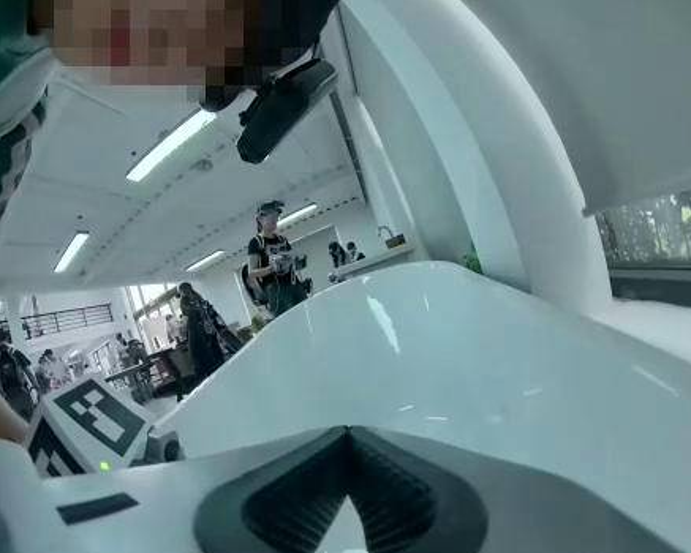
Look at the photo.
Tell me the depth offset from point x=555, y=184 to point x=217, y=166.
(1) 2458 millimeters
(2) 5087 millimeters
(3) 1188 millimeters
1
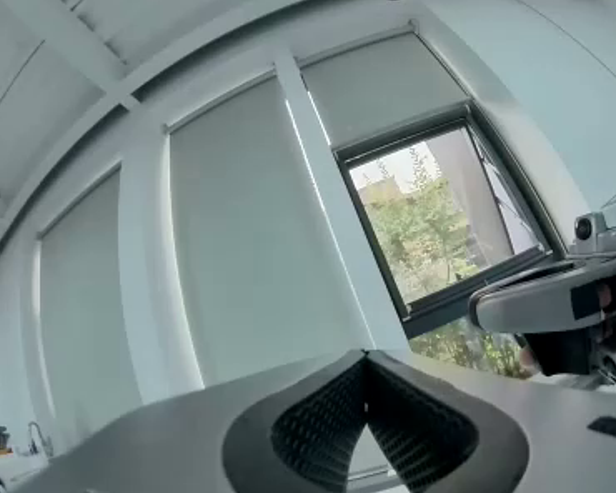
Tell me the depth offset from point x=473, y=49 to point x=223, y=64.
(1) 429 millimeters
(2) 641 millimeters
1
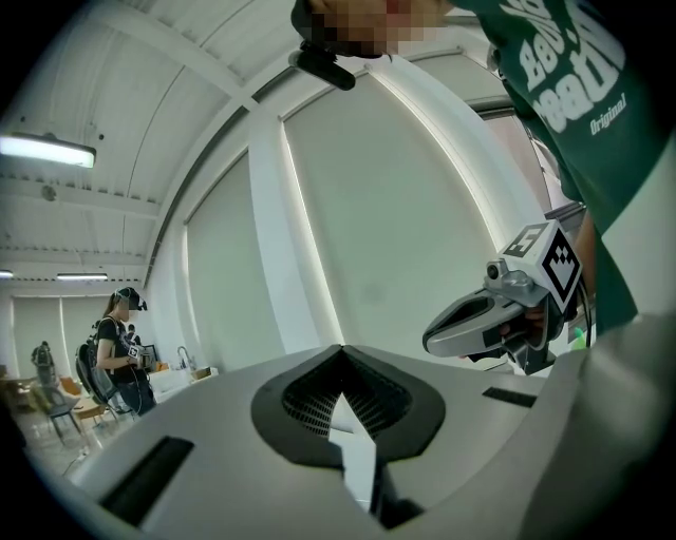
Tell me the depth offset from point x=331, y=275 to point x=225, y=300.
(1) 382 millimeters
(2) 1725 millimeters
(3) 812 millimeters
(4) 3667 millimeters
1
